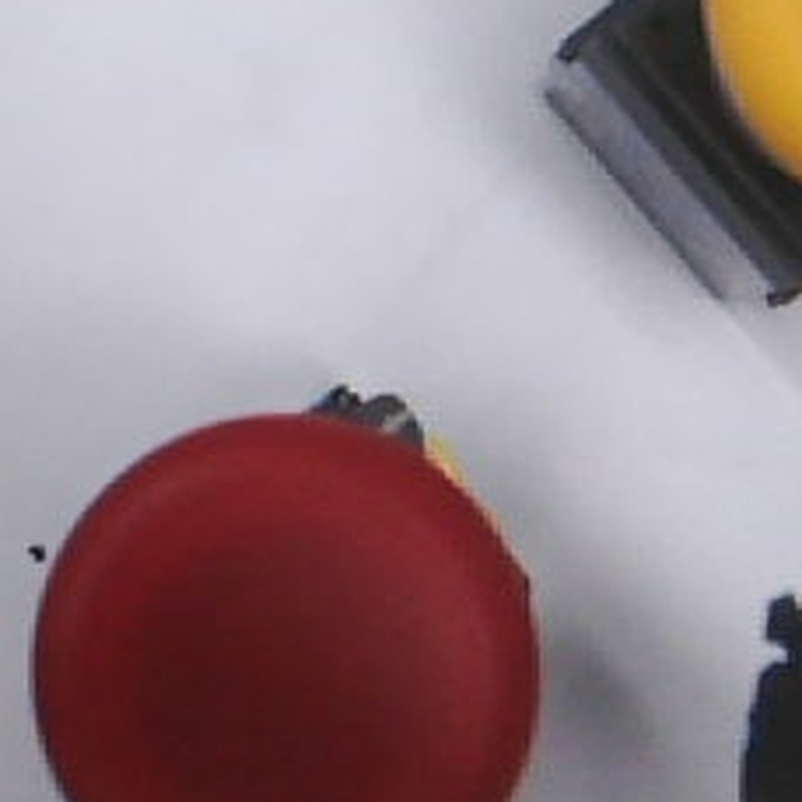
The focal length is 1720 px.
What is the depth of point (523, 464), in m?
0.203
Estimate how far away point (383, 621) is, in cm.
12.9
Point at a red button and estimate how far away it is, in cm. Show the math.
Position in the image: (281, 621)
Opposite edges: (36, 674), (537, 674)
Size in the image = 537 - 36 = 501 px
Actual size ≈ 3.8 cm
Distance = focal length × actual size / size in the image = 1720 × 3.8 / 501 = 13.0 cm
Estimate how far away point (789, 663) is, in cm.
11.2
